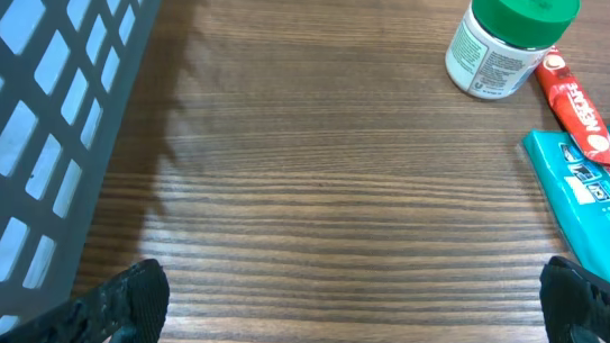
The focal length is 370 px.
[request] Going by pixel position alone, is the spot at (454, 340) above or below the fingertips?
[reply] Below.
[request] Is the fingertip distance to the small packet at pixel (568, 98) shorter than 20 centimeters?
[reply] Nope.
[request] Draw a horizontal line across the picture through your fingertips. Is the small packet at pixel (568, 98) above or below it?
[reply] Above.
